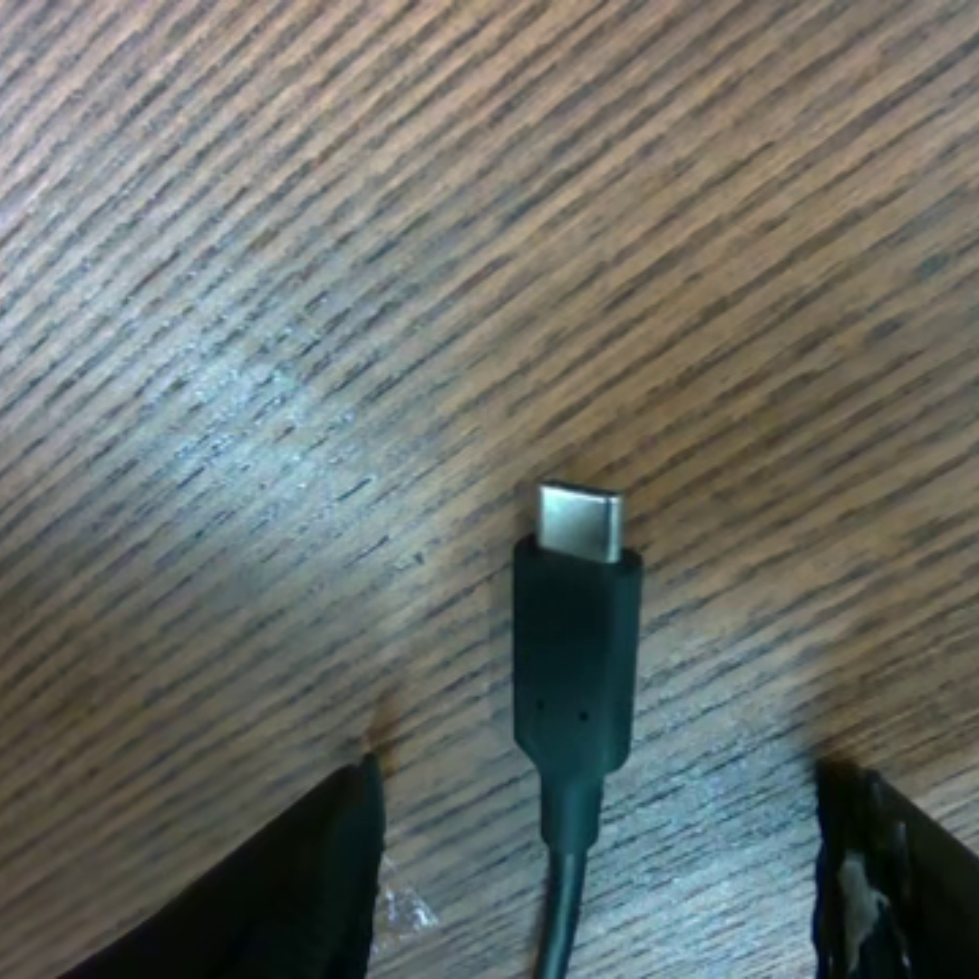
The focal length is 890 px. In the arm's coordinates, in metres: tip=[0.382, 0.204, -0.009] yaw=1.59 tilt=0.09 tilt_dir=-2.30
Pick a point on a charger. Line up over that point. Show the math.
Charger: at (577, 654)
Going straight down, the gripper lands at: (607, 807)
Gap right in the image ≈ -0.003 m
Gap up in the image ≈ 0.020 m
Image right, in the arm's axes = (cos(yaw), sin(yaw)) = (cos(1.59), sin(1.59)) = (-0.019, 1.000)
Image up, in the arm's axes = (-sin(yaw), cos(yaw)) = (-1.000, -0.019)
Move = gap right * image right + gap up * image up = -0.003 * (-0.019, 1.000) + 0.020 * (-1.000, -0.019) = (-0.020, -0.003) m
Target = tip + move = (0.382, 0.204) + (-0.020, -0.003) = (0.362, 0.201) m
Length of the move = sqrt((-0.020)^2 + (-0.003)^2) = 0.02022 m
Lined up already (within 0.02 m)? 0.02022 >= 0.02, so no
